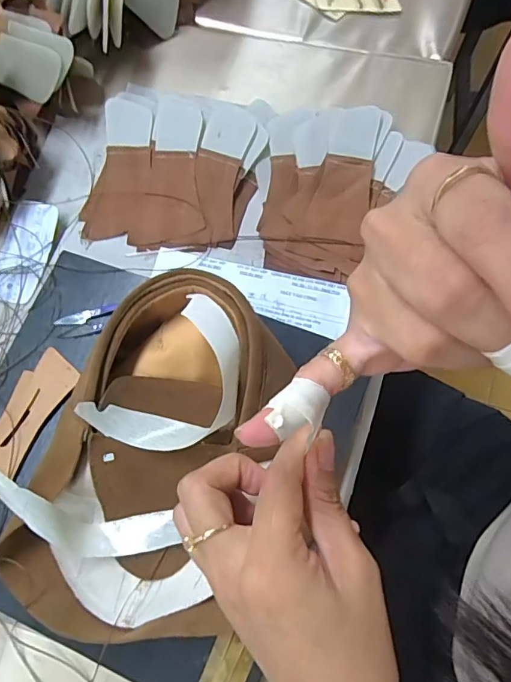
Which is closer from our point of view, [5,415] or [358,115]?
[5,415]

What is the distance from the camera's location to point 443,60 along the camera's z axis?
1.789 ft

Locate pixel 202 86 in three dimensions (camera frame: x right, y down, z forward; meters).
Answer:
(-0.059, -0.266, 0.540)

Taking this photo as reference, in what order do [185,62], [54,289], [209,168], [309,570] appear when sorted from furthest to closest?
[185,62], [209,168], [54,289], [309,570]

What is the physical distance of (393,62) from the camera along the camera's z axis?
54.1 cm

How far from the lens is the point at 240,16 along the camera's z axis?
585mm

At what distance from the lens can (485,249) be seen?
0.136 metres

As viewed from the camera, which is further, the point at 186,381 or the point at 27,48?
the point at 27,48

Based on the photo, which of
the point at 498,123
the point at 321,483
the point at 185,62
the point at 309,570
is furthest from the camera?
the point at 185,62

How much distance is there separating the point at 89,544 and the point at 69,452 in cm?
7.4

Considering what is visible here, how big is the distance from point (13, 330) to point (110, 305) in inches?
4.09

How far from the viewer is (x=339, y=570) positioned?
18.5cm

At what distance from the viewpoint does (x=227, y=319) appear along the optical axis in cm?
35.2

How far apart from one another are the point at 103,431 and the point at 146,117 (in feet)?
1.135

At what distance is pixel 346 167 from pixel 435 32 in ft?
0.715

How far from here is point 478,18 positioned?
0.894m

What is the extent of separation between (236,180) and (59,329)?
222 mm

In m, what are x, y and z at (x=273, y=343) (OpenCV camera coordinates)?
(0.012, 0.005, 0.364)

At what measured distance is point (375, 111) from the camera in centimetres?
49.0

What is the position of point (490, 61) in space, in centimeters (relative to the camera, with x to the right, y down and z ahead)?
(56.1, -66.1, 127.5)

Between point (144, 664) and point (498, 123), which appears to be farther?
point (144, 664)

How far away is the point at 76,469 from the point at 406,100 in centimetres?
47.8

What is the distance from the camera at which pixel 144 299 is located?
14.10 inches
